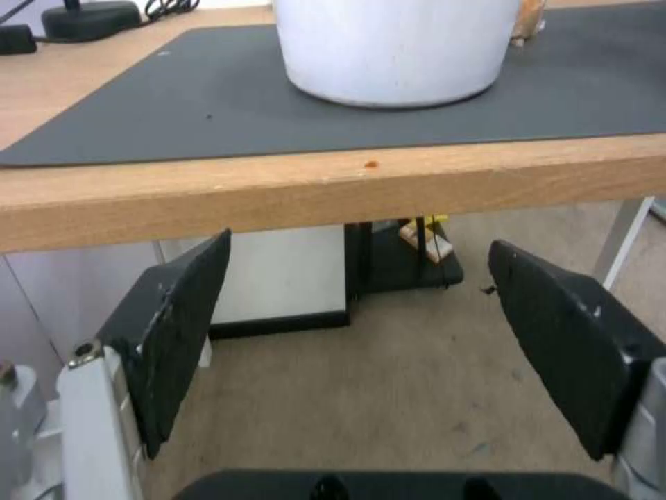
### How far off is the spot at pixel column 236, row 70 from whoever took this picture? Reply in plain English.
The spot at pixel column 236, row 70 sits 34.2 cm from the camera.

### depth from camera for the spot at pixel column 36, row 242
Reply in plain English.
From where the picture was taken, the spot at pixel column 36, row 242 is about 19.5 cm away.

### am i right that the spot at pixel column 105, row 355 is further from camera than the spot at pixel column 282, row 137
nope

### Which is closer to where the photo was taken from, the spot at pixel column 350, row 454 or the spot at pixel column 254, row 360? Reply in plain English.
Between the spot at pixel column 350, row 454 and the spot at pixel column 254, row 360, the one closer to the camera is the spot at pixel column 350, row 454.

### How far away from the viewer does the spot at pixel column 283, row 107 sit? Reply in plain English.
The range from the camera to the spot at pixel column 283, row 107 is 26.2 cm.

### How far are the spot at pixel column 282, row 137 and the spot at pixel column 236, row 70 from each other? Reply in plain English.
The segment joining the spot at pixel column 282, row 137 and the spot at pixel column 236, row 70 has a length of 15.7 cm.

